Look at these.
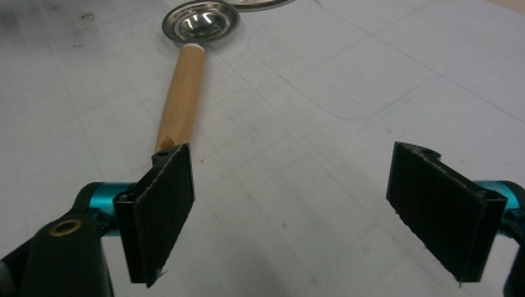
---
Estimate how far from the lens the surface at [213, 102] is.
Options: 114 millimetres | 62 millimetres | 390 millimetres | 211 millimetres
211 millimetres
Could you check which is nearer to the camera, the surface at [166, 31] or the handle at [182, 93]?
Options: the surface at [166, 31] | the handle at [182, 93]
the handle at [182, 93]
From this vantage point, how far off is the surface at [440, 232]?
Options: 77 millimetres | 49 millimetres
77 millimetres
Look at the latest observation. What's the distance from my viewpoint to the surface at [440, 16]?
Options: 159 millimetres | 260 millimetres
260 millimetres
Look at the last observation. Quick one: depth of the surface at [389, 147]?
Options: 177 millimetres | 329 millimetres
177 millimetres
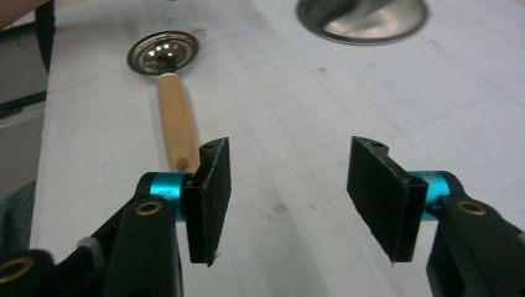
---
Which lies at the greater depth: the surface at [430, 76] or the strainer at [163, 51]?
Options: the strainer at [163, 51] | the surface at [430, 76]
the strainer at [163, 51]
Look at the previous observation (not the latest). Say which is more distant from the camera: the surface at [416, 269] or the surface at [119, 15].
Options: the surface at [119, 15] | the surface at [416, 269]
the surface at [119, 15]
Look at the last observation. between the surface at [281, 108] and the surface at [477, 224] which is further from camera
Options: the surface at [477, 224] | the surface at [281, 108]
the surface at [281, 108]
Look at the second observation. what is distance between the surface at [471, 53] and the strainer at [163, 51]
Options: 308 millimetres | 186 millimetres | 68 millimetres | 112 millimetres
308 millimetres
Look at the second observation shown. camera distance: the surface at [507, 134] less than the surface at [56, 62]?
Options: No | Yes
Yes
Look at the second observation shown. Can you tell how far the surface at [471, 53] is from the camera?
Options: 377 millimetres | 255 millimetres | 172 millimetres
255 millimetres
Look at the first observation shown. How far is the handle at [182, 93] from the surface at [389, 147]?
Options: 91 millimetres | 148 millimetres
148 millimetres
